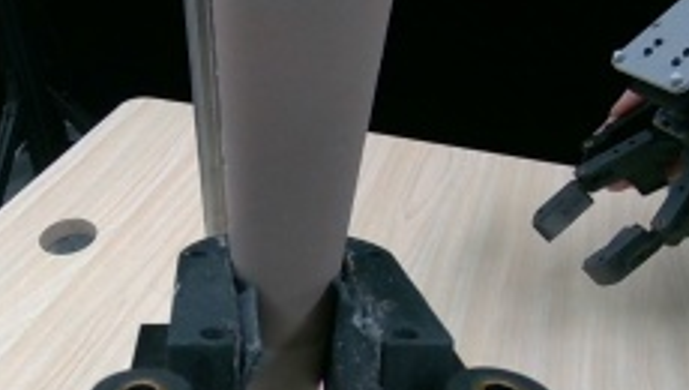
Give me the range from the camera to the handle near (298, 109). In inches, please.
approx. 2.9in
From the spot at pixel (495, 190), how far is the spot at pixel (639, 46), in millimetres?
approx. 227mm
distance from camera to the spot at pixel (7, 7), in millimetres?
approx. 1290mm
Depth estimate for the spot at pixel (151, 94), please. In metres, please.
approx. 1.438m
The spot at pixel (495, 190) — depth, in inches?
approx. 25.0in
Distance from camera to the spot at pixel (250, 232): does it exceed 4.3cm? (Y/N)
Y
